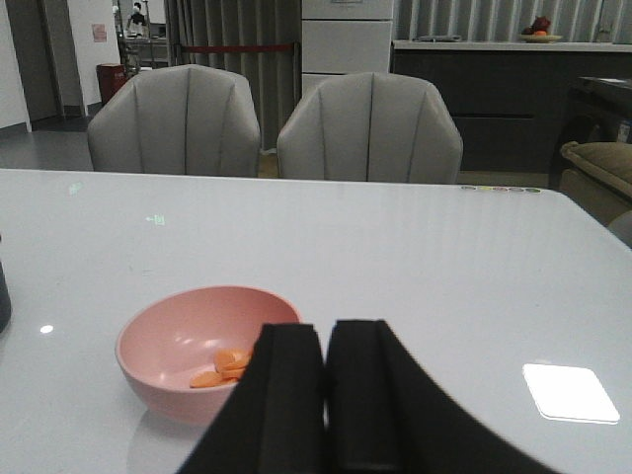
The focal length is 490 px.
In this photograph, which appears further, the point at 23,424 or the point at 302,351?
the point at 23,424

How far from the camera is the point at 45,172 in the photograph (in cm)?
95.4

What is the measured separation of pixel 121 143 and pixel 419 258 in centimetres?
104.7

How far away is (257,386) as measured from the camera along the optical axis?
8.8 centimetres

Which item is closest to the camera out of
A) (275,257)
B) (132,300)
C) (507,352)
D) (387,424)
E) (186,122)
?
(387,424)

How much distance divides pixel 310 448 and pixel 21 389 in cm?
39.9

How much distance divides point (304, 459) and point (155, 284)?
50.6 cm

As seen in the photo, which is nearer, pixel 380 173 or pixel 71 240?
pixel 71 240

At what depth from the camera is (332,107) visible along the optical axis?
4.374ft

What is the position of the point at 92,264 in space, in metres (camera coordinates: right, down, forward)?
(-0.268, 0.047, 0.594)

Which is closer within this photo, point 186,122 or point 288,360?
point 288,360

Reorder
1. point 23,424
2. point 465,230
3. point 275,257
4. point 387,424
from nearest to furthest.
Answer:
point 387,424, point 23,424, point 275,257, point 465,230

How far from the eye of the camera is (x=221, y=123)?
1.38m

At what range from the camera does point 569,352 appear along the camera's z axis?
444 mm

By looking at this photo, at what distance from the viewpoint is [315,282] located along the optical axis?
55.8 centimetres

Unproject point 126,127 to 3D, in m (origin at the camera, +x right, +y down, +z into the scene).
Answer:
(-0.526, -0.276, 1.383)

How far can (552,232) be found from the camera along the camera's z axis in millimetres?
706

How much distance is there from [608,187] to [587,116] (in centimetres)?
62.9

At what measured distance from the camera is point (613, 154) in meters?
1.44

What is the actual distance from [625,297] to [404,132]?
841 millimetres

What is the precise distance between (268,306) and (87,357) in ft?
0.54

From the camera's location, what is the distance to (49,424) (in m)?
0.35

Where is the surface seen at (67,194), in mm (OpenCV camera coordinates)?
(-418, -54, 836)
